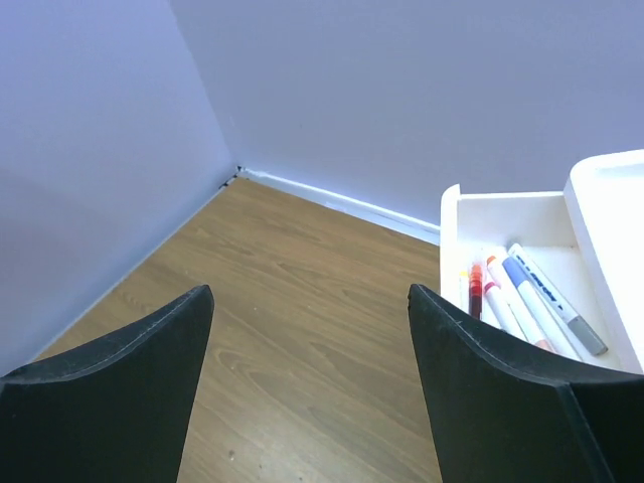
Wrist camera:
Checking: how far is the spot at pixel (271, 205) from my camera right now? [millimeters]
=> I'd estimate 747 millimeters.
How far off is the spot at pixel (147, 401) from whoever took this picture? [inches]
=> 3.8 inches or so.
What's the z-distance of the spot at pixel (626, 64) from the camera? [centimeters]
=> It's roughly 36.6 centimeters from the lens.
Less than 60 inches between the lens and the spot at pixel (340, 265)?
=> Yes
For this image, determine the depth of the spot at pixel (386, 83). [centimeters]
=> Somewhere near 52.3 centimeters.
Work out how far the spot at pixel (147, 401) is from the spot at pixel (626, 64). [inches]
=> About 18.5 inches, straight-line.
